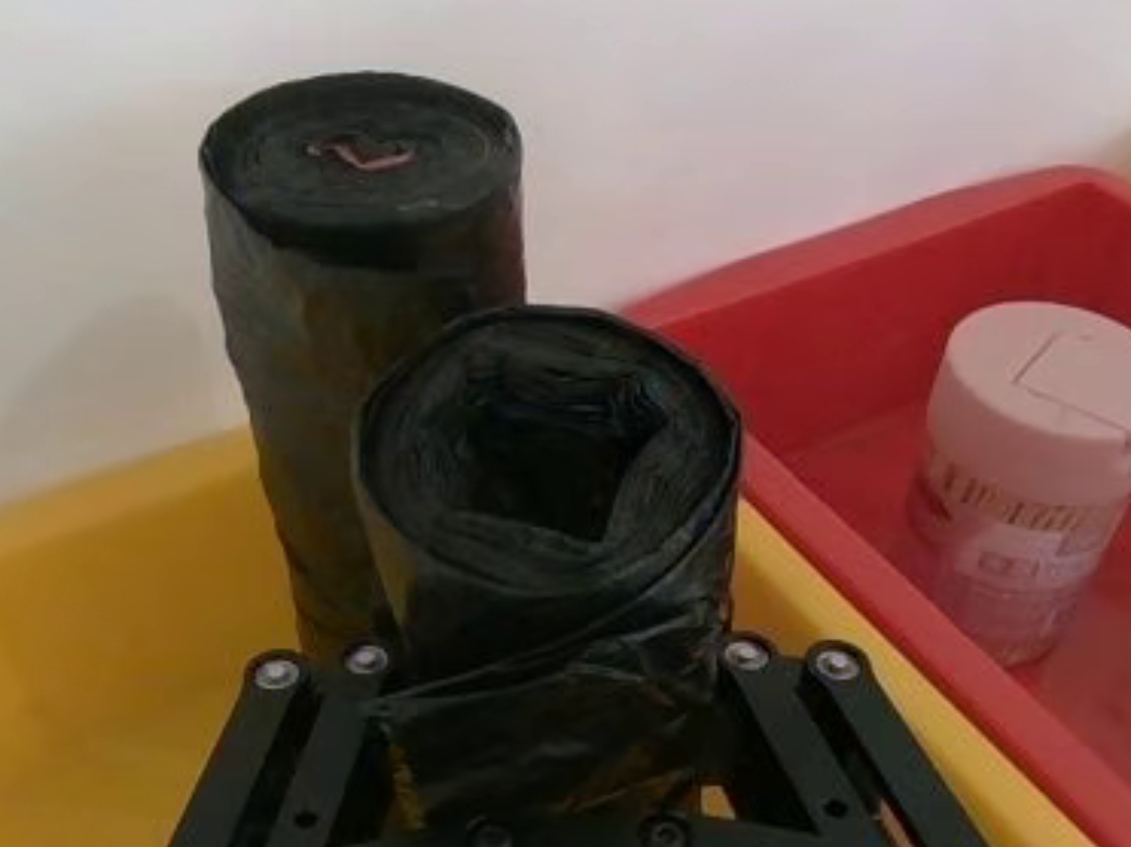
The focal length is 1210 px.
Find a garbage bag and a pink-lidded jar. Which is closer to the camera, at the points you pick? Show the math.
Garbage bag: at (364, 193), depth: about 16.2 cm
Pink-lidded jar: at (1053, 400), depth: about 25.7 cm
Compare the depths: 16.2 < 25.7
Closer: garbage bag
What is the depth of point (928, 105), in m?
0.347
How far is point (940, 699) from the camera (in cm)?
21.2
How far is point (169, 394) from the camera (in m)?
0.263
